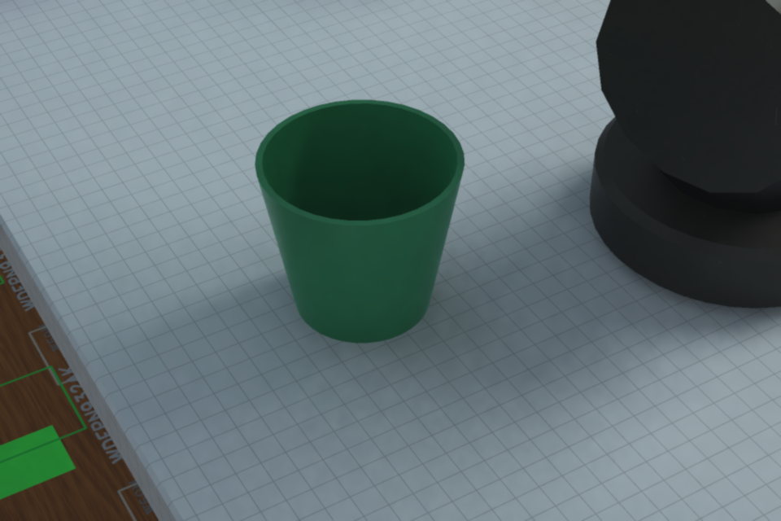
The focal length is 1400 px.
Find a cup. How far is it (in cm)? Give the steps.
Pixel: (360, 182)
Opposite edges: (317, 331), (375, 100)
Apparent size = sqrt((375 - 317)**2 + (331 - 100)**2) = 238 px
True size ~ 10.5 cm
Distance = focal length * true size / apparent size = 1400 * 10.5 / 238 = 61.8 cm
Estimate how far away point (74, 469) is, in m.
1.61
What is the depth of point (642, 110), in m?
0.61
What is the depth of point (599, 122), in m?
0.74
